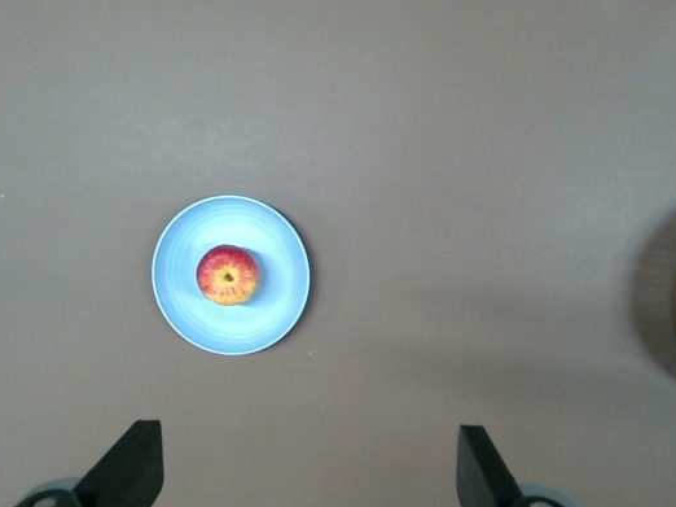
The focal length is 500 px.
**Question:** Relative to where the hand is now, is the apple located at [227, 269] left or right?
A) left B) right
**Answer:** A) left

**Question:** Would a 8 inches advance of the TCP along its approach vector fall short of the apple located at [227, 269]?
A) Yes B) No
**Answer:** A) Yes

